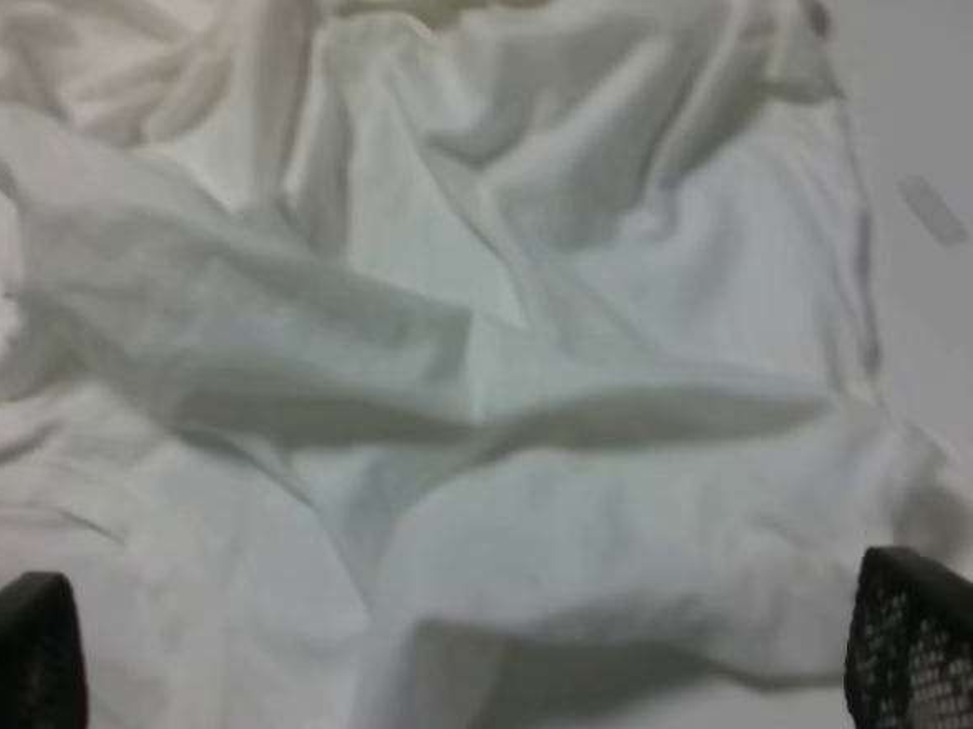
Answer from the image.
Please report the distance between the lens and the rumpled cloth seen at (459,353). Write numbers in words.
Thirty-seven centimetres.

